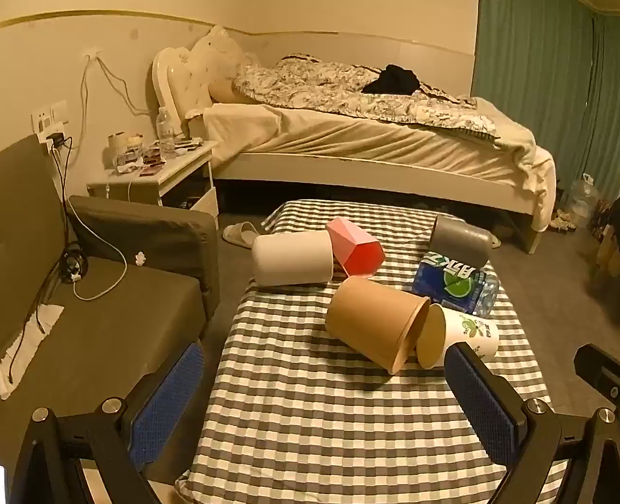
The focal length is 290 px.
the spot at pixel x=219, y=71 depth value - 1.54 m
farthest of the spot at pixel x=229, y=35 and the spot at pixel x=265, y=466 - The spot at pixel x=229, y=35
the spot at pixel x=529, y=367 / the spot at pixel x=499, y=388 distance - 0.33 m
farthest of the spot at pixel x=518, y=263 and the spot at pixel x=499, y=388 - The spot at pixel x=518, y=263
